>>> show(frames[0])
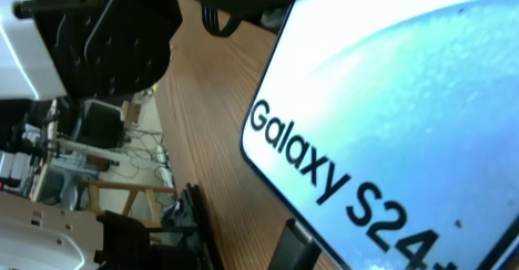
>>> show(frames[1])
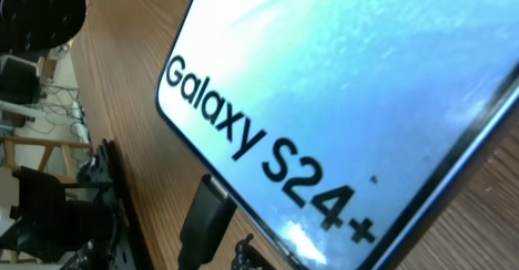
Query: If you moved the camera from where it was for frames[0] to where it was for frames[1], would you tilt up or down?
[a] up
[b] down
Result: b
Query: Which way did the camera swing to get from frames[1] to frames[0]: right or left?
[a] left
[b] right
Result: a
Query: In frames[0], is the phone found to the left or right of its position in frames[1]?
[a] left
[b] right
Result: b
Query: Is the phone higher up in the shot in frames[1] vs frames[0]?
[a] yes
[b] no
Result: a
